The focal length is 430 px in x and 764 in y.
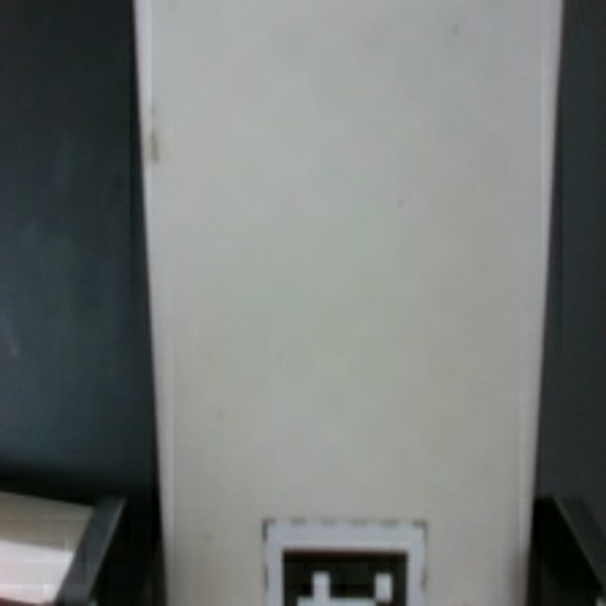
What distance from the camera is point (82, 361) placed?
0.832 feet

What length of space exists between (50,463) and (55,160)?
10.3cm

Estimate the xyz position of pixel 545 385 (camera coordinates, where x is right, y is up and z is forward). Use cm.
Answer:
(14.0, -2.9, 25.2)

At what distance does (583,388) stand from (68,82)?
0.32 metres

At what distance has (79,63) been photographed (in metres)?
0.23

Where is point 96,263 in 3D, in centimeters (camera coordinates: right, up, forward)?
(-12.2, 1.1, 24.7)

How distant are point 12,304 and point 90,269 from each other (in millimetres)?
48

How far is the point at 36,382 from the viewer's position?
255 millimetres

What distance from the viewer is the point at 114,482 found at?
0.26m

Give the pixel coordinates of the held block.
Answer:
[339,271]

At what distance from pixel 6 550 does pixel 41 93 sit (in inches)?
5.71

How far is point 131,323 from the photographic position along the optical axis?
251 mm

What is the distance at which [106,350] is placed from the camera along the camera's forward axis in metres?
0.25

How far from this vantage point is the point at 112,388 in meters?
0.26

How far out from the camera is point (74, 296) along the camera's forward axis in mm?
249
